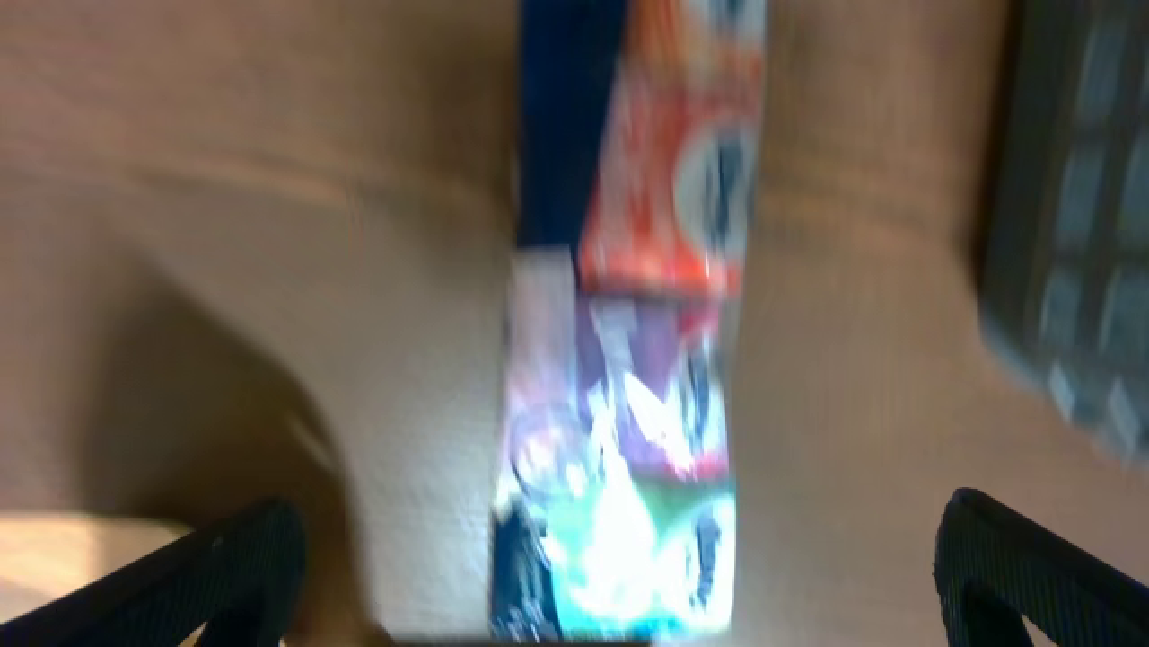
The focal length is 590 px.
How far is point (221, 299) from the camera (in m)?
0.215
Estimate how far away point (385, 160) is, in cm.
21.2
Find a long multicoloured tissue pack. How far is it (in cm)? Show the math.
Pixel: (613, 509)
Edge pixels: (509, 312), (734, 325)
Size in pixels = sqrt((734 - 509)^2 + (325 - 312)^2) = 225 px
True size ≈ 6.3 cm
Depth = focal length * true size / size in pixels = 590 * 6.3 / 225 = 16.5 cm
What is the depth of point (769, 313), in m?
0.222
